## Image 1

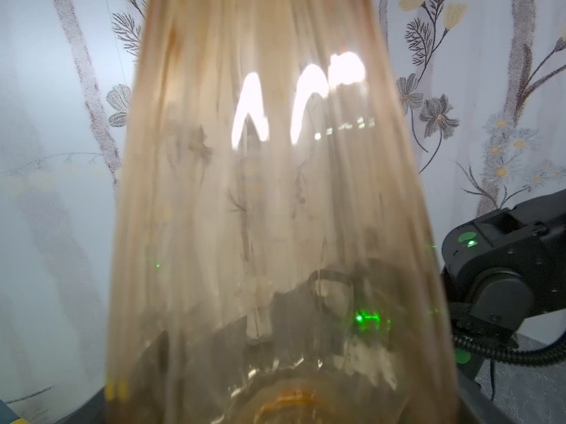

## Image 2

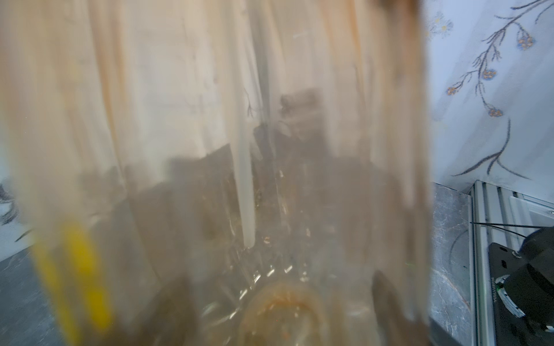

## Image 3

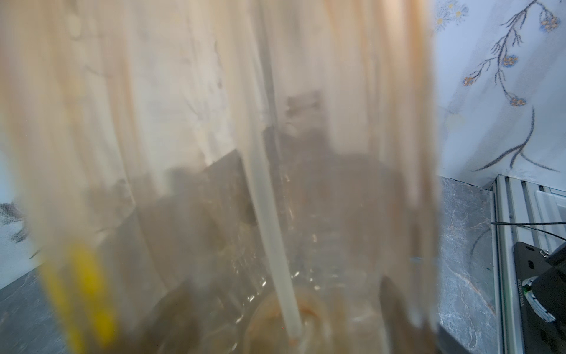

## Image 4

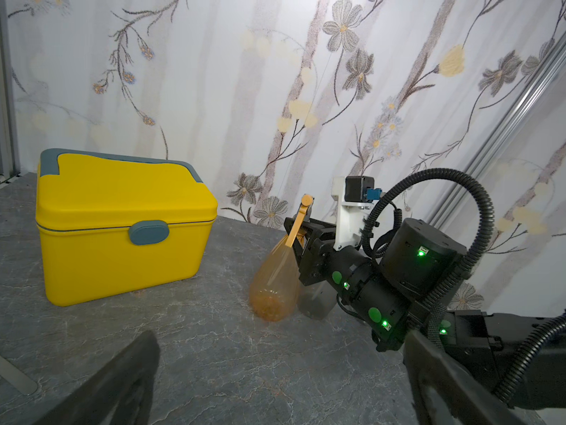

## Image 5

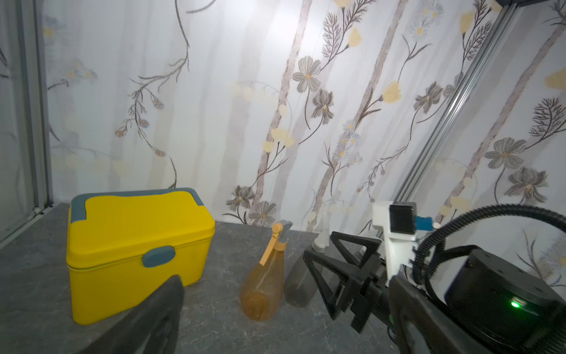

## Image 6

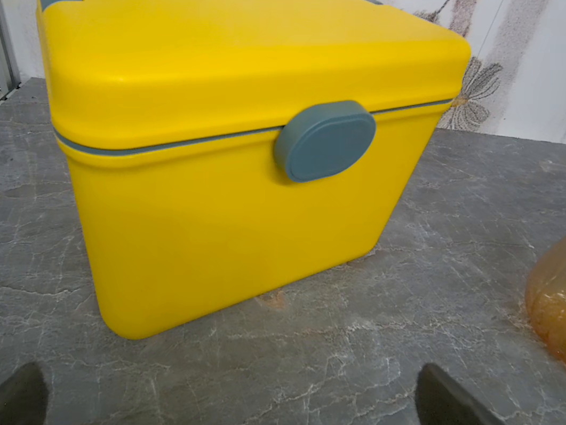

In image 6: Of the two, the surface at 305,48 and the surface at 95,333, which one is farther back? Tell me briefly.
Probably the surface at 95,333.
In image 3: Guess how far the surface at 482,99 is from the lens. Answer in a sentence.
The depth is 17.8 inches.
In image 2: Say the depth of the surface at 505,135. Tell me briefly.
Close to 17.9 inches.
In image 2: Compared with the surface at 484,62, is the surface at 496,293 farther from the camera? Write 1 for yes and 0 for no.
0
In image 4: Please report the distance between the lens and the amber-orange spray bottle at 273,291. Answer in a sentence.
The camera is 15.4 inches from the amber-orange spray bottle at 273,291.
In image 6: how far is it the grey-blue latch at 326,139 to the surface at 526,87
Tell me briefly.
Approximately 18.3 inches.
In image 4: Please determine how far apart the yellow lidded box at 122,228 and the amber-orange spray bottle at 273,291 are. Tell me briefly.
~9.1 inches
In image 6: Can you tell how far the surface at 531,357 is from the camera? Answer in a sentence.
The surface at 531,357 sits about 9.9 inches away.
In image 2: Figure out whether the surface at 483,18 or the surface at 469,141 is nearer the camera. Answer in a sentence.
I'd say the surface at 483,18.
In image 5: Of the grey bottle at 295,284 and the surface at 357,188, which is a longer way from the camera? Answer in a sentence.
I think the surface at 357,188.
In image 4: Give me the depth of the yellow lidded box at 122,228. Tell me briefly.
Looks like 11.8 inches.
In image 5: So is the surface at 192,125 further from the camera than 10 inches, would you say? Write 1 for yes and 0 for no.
1
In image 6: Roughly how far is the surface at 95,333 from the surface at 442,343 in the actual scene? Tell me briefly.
Best guess: 8.1 inches.
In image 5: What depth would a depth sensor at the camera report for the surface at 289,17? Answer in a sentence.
The surface at 289,17 sits about 20.9 inches away.
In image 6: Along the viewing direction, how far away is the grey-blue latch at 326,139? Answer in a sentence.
The depth is 5.9 inches.
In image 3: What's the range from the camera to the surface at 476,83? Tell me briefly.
Close to 17.4 inches.
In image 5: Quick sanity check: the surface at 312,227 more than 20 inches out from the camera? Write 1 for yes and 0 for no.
1
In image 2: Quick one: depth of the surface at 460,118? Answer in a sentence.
The surface at 460,118 sits about 18.9 inches away.
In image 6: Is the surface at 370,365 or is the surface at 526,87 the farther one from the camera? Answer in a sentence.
The more distant is the surface at 526,87.
